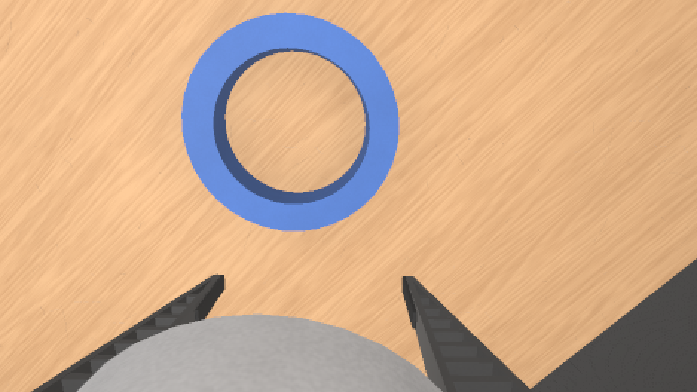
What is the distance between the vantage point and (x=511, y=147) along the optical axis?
230 millimetres

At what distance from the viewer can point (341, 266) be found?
0.245 meters

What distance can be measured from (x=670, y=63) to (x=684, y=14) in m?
0.025

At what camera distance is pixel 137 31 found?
20.4 cm

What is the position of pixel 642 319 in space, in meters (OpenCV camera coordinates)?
(0.760, 0.322, 1.019)

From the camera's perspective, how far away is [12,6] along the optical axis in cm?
19.8

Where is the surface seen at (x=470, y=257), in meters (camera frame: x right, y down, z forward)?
(0.076, 0.039, 0.248)

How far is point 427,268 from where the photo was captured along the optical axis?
24.9 centimetres

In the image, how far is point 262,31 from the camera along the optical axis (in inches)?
7.27

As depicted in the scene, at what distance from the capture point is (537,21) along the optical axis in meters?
0.212

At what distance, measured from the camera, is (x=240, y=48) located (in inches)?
7.33

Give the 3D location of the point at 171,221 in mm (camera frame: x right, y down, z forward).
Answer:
(-102, 15, 232)

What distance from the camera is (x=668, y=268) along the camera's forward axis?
0.845ft
